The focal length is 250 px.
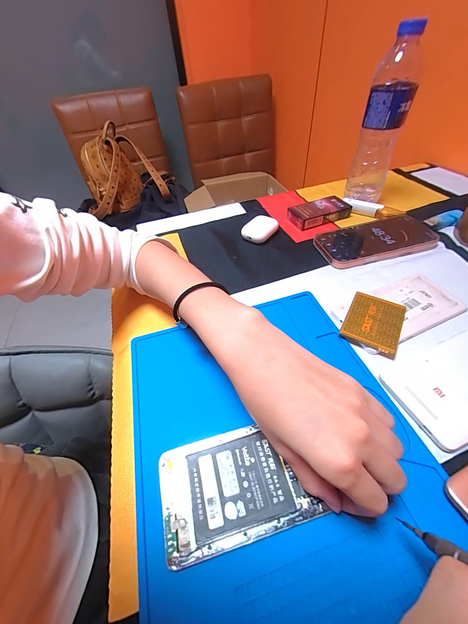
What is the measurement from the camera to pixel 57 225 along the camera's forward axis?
0.226 meters

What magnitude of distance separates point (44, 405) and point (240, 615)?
0.454m

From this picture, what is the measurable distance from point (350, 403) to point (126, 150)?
1.315 metres

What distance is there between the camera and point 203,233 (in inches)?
17.63

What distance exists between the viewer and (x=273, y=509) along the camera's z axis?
180 mm

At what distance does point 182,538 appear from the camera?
0.173 metres

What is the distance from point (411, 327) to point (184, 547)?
29.0cm

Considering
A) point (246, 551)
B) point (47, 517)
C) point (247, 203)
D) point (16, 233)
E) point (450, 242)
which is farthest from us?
point (247, 203)

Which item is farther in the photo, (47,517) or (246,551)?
(47,517)

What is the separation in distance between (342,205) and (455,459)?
1.268ft

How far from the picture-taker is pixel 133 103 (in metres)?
1.078

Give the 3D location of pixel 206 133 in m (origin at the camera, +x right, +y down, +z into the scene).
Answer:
(-0.119, -0.780, 1.096)

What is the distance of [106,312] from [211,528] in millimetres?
1428

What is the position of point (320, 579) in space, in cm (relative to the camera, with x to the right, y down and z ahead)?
(5.5, 17.0, 15.9)

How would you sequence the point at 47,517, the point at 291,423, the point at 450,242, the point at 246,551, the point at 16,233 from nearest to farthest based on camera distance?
the point at 291,423, the point at 246,551, the point at 16,233, the point at 47,517, the point at 450,242

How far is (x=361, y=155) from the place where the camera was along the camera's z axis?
42.4cm

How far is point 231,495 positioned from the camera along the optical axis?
18.7 centimetres

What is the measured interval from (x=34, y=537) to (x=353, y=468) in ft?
1.028

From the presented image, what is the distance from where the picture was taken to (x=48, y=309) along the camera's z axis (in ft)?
4.545

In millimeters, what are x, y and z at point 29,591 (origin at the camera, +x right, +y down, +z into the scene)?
(-181, 247, 222)

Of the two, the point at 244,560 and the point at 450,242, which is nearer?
the point at 244,560

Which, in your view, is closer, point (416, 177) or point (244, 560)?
point (244, 560)

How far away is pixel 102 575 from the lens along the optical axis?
259 mm
